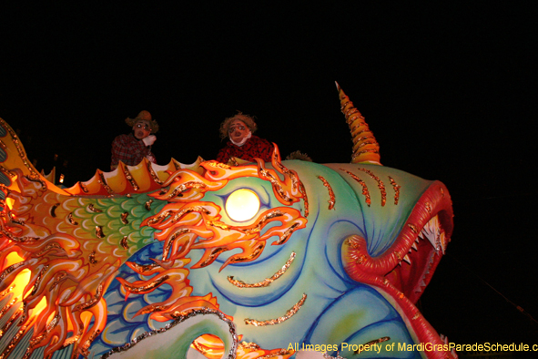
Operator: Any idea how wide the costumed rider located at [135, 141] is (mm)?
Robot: ~477 mm
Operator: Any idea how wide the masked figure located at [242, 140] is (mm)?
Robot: ~587 mm
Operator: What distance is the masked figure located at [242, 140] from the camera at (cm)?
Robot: ~476.8 cm
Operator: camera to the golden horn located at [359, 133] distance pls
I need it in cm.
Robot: ~510.3 cm
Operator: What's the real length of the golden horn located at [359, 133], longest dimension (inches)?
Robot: ~42.7 in
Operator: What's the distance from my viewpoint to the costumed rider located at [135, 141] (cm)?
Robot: ~483.8 cm
